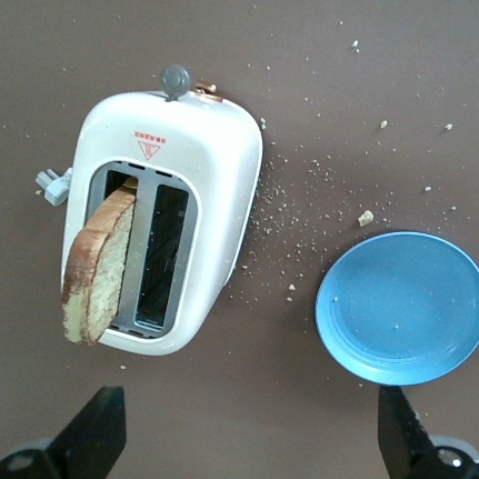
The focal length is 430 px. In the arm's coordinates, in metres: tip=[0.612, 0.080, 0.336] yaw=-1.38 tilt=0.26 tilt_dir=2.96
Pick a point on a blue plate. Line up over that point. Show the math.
Blue plate: at (402, 308)
Where the gripper would land: (299, 189)
Offset right in the picture ≈ 0.122 m
Offset up in the picture ≈ -0.144 m
Picture right, in the arm's axes = (cos(yaw), sin(yaw)) = (cos(-1.38), sin(-1.38)) = (0.190, -0.982)
Picture up, in the arm's axes = (-sin(yaw), cos(yaw)) = (0.982, 0.190)
Move = offset right · picture right + offset up · picture up = 0.122 · (0.190, -0.982) + (-0.144) · (0.982, 0.190) = (-0.118, -0.147) m
Target = tip + move = (0.612, 0.080) + (-0.118, -0.147) = (0.494, -0.067) m
Length of the move = √((-0.118)² + (-0.147)²) = 0.189 m
Already lined up (within 0.02 m)? 0.189 ≥ 0.02, so no
